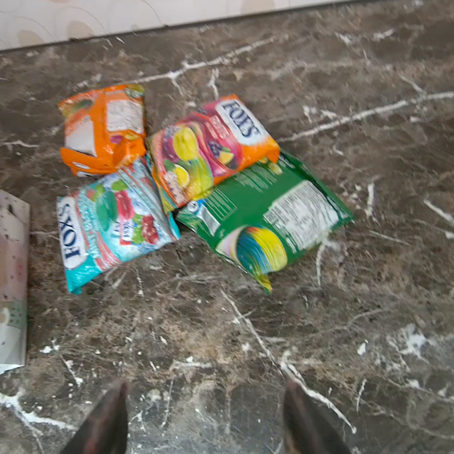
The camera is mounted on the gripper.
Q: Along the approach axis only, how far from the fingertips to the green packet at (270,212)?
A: 23.6 cm
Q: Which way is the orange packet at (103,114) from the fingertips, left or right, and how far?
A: Left by 13.5 cm
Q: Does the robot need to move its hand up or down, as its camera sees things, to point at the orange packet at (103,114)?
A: Up
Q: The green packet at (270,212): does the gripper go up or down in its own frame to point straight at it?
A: Down
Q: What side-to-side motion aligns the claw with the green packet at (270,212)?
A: Right by 7.4 cm
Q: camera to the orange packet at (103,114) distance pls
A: 42.1 cm
